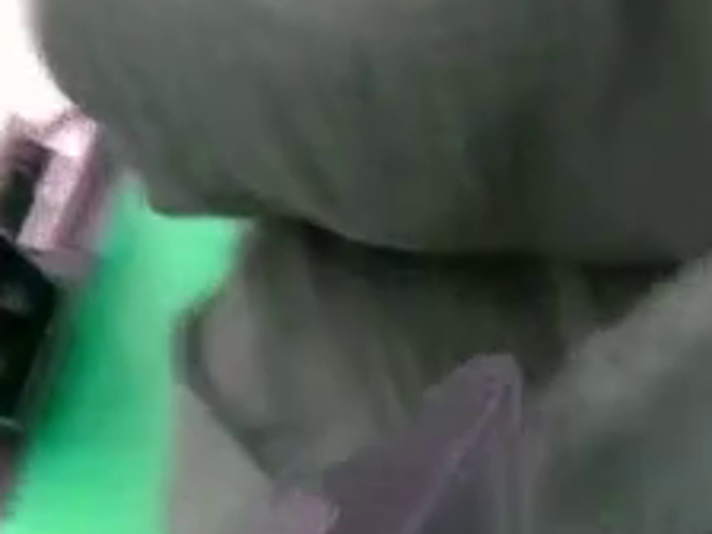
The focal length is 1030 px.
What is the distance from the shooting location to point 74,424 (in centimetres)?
30.9

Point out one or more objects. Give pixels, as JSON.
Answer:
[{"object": "cloth", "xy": [665, 472]}]

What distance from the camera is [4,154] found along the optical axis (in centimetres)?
31.5

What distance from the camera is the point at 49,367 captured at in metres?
0.311

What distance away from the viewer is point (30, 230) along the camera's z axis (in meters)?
0.315

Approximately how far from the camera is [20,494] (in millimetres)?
302
